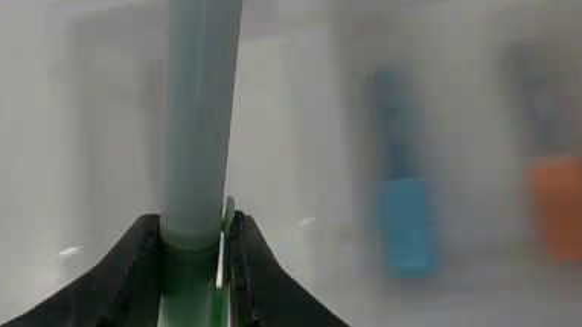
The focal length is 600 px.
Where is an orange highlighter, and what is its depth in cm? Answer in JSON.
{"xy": [566, 201], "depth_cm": 27.2}
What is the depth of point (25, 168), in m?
0.380
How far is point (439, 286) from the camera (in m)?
0.289
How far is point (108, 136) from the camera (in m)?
0.364
